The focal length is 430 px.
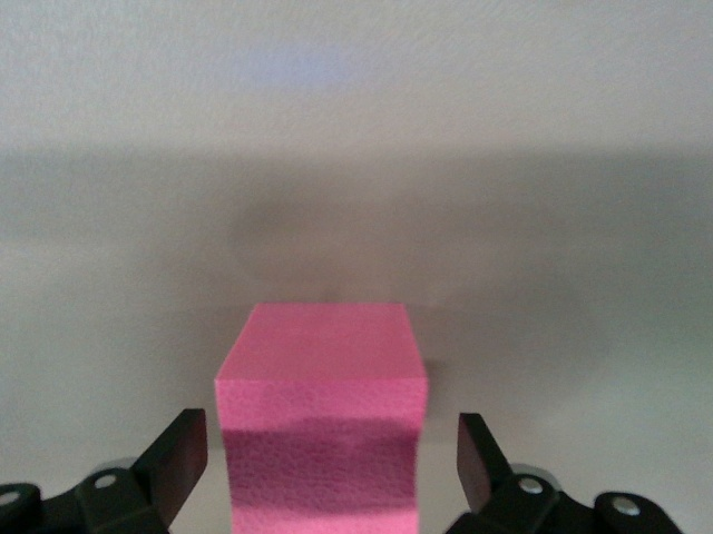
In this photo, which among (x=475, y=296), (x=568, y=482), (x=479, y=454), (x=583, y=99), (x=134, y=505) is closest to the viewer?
(x=134, y=505)

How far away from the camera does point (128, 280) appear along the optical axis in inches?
6.50

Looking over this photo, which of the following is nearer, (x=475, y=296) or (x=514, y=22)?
(x=514, y=22)

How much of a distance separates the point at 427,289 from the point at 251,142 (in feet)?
0.279

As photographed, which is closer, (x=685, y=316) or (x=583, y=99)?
(x=583, y=99)

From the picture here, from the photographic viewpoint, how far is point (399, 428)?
0.122m

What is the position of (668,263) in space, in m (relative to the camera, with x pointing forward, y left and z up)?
(0.171, -0.123, 0.003)

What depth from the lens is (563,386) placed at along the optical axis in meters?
0.195

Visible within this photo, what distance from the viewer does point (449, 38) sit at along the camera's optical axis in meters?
0.135

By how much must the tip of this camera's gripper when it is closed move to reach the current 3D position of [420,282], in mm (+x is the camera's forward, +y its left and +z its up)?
(6, -34, 58)

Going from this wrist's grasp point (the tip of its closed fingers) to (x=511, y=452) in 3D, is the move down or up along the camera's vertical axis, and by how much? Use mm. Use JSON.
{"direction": "down", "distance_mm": 26}

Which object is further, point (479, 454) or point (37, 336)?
point (37, 336)

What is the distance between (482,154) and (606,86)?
4.5cm

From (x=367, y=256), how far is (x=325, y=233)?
1.8cm

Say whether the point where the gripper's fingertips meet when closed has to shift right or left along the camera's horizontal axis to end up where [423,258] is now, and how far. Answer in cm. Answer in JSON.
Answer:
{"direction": "right", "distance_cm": 3.5}

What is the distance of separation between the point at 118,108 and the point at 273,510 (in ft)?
0.448

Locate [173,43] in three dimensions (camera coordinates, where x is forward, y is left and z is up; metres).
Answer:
(0.133, 0.058, 0.071)

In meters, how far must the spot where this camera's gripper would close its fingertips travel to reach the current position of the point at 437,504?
0.098

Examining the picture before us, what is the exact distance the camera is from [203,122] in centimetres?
14.3

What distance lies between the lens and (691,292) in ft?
0.579

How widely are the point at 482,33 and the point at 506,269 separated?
0.275ft

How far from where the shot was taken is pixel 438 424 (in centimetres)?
20.1

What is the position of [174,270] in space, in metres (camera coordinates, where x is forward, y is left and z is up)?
(0.164, 0.071, 0.000)

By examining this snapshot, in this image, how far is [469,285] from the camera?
0.171 meters

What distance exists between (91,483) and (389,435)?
0.076 m

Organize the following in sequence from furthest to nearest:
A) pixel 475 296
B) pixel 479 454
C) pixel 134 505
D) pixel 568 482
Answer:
pixel 568 482, pixel 475 296, pixel 479 454, pixel 134 505

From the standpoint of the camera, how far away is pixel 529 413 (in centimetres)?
20.1
